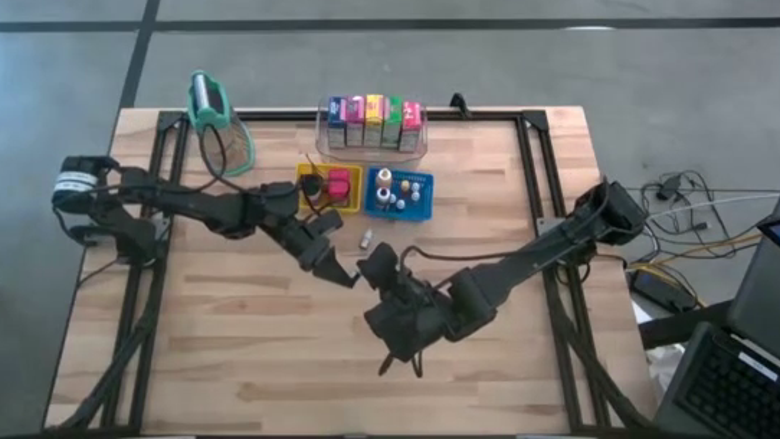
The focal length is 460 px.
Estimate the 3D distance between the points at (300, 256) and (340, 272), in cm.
9.2
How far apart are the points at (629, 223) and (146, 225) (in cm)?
83.8
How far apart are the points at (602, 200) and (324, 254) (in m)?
0.431
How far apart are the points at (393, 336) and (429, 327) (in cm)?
5.3
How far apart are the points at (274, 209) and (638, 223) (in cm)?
53.8
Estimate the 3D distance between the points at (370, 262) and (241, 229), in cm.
23.4
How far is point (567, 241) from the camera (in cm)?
62.1
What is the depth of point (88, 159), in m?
0.701
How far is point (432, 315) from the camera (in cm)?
64.0
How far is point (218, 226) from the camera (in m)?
0.781
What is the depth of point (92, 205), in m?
0.668
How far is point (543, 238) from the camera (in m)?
0.632
